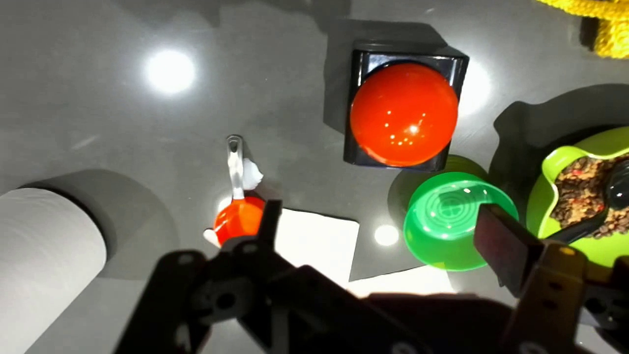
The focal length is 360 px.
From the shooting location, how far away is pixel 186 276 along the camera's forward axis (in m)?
0.099

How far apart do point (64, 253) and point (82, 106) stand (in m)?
0.180

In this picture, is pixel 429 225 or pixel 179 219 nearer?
pixel 429 225

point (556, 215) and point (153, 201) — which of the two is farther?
point (153, 201)

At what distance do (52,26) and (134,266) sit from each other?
0.334m

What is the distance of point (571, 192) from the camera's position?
0.344m

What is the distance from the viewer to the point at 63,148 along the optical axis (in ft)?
1.509

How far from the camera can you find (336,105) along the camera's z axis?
39.3 cm

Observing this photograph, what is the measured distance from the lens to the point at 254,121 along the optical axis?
41.3 centimetres

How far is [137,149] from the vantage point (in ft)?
1.468

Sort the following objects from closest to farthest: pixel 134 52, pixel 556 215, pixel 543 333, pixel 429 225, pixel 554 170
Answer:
pixel 543 333 < pixel 554 170 < pixel 556 215 < pixel 134 52 < pixel 429 225

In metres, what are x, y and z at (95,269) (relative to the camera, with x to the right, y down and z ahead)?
(-0.305, 0.126, 0.501)

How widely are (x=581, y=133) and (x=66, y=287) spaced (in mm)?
611

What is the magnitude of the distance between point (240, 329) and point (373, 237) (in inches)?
10.92

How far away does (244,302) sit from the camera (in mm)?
115

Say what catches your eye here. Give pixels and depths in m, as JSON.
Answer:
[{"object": "red dome", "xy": [405, 115], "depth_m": 0.280}, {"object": "small green cup", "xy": [454, 221], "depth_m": 0.438}, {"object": "cloth", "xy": [614, 39], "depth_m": 0.303}]

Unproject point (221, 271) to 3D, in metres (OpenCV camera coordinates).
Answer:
(-0.029, 0.029, 0.111)

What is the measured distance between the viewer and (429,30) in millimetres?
351
